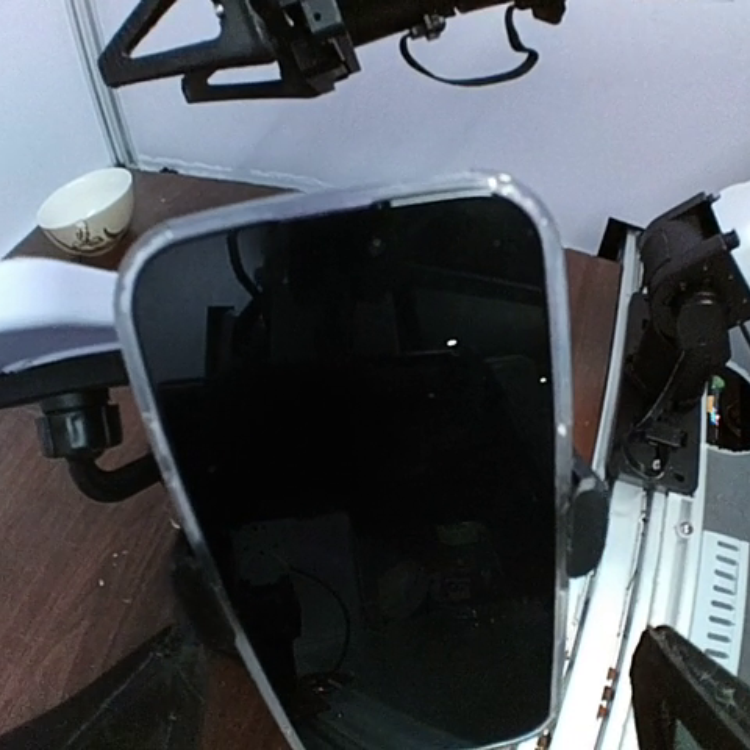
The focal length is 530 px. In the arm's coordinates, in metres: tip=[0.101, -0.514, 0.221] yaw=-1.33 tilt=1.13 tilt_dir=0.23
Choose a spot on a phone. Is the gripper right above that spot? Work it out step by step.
Phone: pixel (369, 469)
Going straight down, the gripper lands at: (416, 681)
Gap right in the picture ≈ -0.009 m
Gap up in the picture ≈ 0.029 m
Picture right, in the arm's axes = (cos(yaw), sin(yaw)) = (cos(-1.33), sin(-1.33)) = (0.238, -0.971)
Picture up, in the arm's axes = (-sin(yaw), cos(yaw)) = (0.971, 0.238)
Move = gap right × picture right + gap up × picture up = -0.009 × (0.238, -0.971) + 0.029 × (0.971, 0.238) = (0.026, 0.016) m
Target = tip + move = (0.101, -0.514) + (0.026, 0.016) = (0.127, -0.498) m
Distance to move = √(0.026² + 0.016²) = 0.031 m
Lined up (within 0.02 m)? 0.031 ≥ 0.02, so no
